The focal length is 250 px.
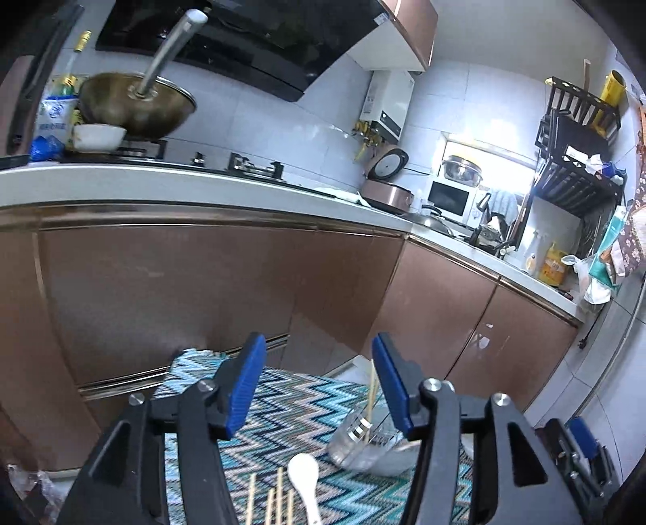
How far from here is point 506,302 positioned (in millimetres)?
774

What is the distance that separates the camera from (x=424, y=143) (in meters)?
1.428

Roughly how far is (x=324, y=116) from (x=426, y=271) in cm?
92.5

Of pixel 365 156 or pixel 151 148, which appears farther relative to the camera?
pixel 365 156

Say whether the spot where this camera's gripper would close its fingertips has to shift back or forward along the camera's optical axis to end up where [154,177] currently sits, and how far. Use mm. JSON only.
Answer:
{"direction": "forward", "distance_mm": 137}

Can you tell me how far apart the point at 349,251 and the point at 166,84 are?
0.649 meters

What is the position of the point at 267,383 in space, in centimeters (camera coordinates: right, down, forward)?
(-9.9, 21.3, 43.1)

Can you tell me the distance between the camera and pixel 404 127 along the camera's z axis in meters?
1.483

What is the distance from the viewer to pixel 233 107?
775 mm

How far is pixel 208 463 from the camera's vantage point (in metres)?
0.049

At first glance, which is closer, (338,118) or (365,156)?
(338,118)

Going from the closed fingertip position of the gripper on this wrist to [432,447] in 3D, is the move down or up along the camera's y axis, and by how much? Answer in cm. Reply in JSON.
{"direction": "down", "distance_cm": 1.8}

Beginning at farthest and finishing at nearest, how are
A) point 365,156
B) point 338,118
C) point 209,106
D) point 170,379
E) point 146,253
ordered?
point 365,156 → point 338,118 → point 209,106 → point 170,379 → point 146,253

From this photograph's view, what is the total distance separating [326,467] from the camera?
0.291m

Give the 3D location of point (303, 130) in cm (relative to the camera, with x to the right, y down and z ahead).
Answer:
(-8.1, -68.8, 106.8)

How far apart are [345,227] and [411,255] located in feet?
1.621

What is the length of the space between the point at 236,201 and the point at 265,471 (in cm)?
42.7

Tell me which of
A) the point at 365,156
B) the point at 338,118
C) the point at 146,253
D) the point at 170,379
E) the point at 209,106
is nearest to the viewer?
the point at 146,253

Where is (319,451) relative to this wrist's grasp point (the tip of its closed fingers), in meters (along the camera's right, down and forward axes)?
(0.001, 0.250, 0.189)

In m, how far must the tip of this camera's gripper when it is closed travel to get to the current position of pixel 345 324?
0.838

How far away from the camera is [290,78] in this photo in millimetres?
775

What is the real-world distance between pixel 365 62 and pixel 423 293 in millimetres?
1312

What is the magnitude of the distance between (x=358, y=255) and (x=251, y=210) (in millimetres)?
446

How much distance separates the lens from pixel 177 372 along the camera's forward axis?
14.84 inches

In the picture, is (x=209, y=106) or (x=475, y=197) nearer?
(x=209, y=106)

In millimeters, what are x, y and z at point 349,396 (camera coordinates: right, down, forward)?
(60, 249, 450)

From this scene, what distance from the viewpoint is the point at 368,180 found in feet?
4.714
